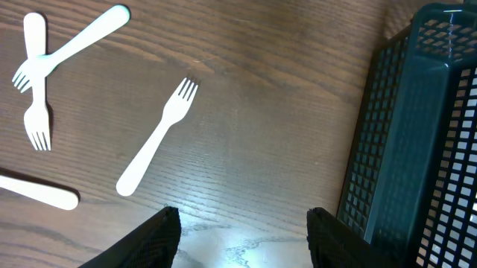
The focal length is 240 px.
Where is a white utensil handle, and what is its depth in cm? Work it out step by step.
Position in the image: (131, 177)
Endpoints: (120, 194), (164, 124)
Size in pixels = √((164 - 120)² + (194 - 124)²) = 83 px
True size ≈ 10.3 cm
Depth = focal length × true size / size in pixels = 240 × 10.3 / 83 = 29.8 cm
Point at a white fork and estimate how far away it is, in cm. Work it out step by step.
Position in the image: (177, 105)
Endpoints: (122, 194), (192, 82)
Size in pixels = √((192 - 122)² + (194 - 82)²) = 132 px
True size ≈ 16.2 cm
Depth = focal length × true size / size in pixels = 240 × 16.2 / 132 = 29.5 cm
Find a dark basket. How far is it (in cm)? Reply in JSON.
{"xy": [408, 208], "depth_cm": 30.8}
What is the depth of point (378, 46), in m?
0.300
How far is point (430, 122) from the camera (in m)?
0.302
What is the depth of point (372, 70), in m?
0.294
